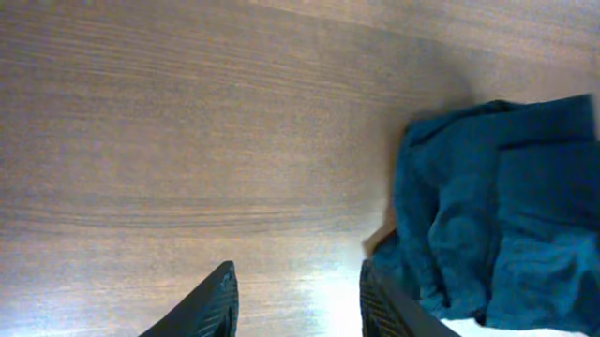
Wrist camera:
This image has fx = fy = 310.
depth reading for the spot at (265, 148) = 367 millimetres.
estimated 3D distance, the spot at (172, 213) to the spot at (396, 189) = 284 millimetres.
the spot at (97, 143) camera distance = 315 millimetres.
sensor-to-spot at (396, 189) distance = 416 millimetres.
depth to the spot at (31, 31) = 298 millimetres.
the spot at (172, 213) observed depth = 337 millimetres.
